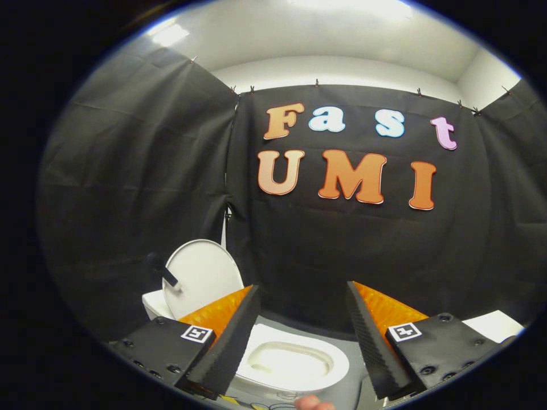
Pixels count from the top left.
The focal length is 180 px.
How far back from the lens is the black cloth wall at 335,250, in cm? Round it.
102 cm.
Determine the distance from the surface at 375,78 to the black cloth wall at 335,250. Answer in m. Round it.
1.45 m.
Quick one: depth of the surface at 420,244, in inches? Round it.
30 in.
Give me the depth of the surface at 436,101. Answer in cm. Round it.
62 cm.
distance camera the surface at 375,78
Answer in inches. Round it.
34 in.
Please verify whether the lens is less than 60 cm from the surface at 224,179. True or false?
False.
